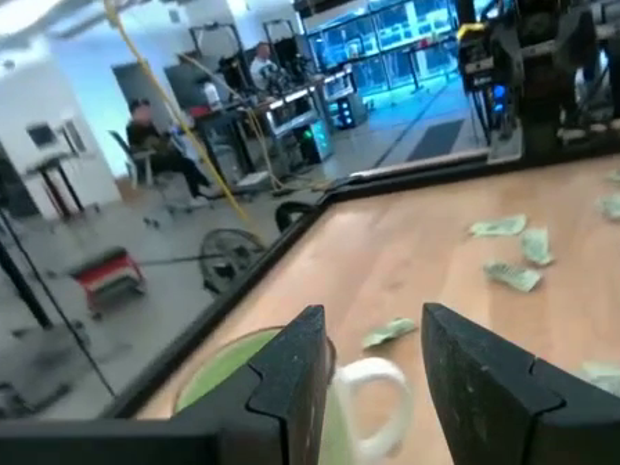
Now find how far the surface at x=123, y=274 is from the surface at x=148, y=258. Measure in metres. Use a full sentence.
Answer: A straight line from the surface at x=148, y=258 to the surface at x=123, y=274 would be 0.613 m long.
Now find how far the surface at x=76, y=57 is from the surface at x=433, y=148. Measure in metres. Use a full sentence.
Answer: A straight line from the surface at x=433, y=148 to the surface at x=76, y=57 would be 4.193 m long.
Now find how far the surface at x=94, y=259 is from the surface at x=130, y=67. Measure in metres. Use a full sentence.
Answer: A straight line from the surface at x=130, y=67 to the surface at x=94, y=259 would be 3.183 m long.
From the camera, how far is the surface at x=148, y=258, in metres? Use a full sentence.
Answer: Looking through the camera, the surface at x=148, y=258 is about 4.086 m away.
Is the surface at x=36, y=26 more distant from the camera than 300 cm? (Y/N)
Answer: Y.
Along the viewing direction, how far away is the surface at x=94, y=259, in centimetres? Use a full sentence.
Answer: The estimated depth of the surface at x=94, y=259 from the camera is 334.5 cm.
